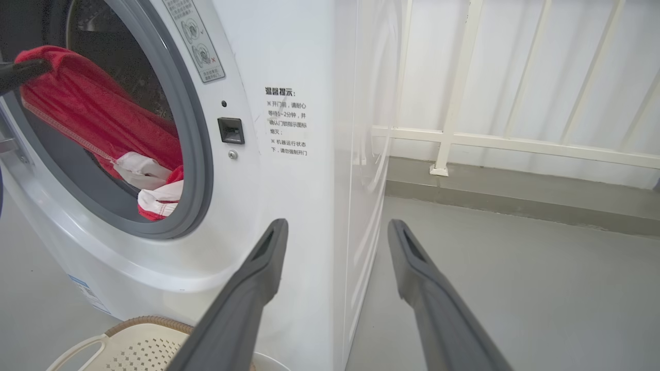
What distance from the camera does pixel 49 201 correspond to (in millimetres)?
404

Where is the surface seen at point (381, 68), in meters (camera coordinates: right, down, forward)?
(0.069, -0.179, 0.326)

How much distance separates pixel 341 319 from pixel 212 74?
0.31 m

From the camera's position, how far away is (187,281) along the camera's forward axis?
0.38 m

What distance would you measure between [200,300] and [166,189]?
16.5 cm

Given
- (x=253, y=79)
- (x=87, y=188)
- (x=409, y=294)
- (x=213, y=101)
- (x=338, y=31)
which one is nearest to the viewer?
(x=409, y=294)

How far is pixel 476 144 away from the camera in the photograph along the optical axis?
103.9 cm

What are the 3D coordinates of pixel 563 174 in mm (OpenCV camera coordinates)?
(1042, -142, 1087)

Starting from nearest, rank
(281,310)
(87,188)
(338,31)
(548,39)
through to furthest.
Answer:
1. (338,31)
2. (281,310)
3. (87,188)
4. (548,39)

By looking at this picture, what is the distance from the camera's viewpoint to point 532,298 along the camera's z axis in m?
0.64

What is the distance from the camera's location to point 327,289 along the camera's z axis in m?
0.26

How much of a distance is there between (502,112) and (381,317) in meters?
0.99

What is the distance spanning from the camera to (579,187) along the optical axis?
1009 millimetres

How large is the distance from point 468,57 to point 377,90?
79.2 cm

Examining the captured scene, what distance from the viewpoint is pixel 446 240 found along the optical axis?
0.85 m

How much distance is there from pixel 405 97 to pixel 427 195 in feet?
1.48

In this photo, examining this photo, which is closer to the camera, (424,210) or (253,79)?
(253,79)

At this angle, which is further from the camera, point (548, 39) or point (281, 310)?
point (548, 39)

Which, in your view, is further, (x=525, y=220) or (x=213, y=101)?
(x=525, y=220)

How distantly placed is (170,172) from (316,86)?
288 mm

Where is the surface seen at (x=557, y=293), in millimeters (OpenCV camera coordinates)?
(610, 233, 652)

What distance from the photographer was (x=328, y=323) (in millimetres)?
295

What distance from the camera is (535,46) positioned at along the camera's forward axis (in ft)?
2.75
